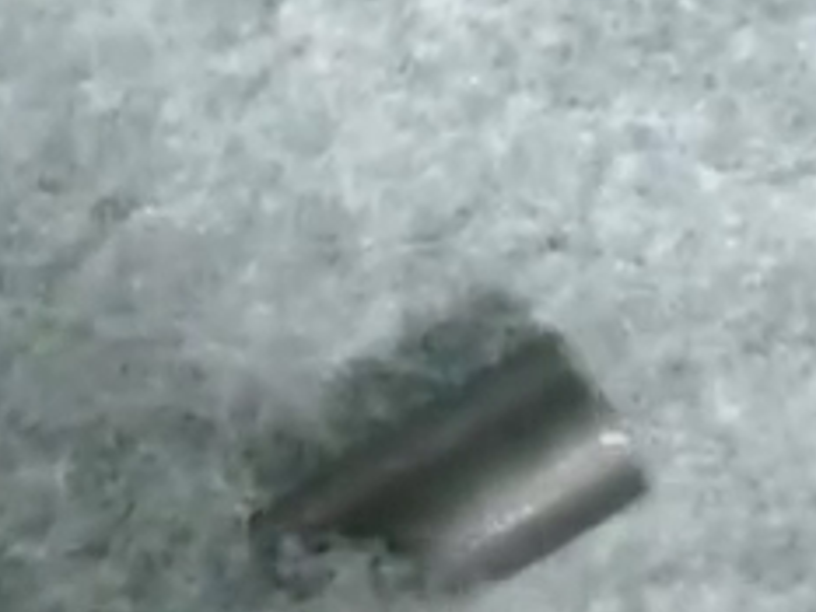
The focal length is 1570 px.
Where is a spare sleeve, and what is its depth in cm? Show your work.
Location: (474, 463)
Edge pixels: (402, 415), (499, 574)
Apparent span = sqrt((499 - 402)**2 + (574 - 415)**2) = 186 px
Real span ~ 1.7 cm
Depth = focal length * real span / apparent span = 1570 * 1.7 / 186 = 14.3 cm
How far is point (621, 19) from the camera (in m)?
0.15
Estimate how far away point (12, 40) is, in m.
0.16
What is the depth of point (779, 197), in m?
0.15
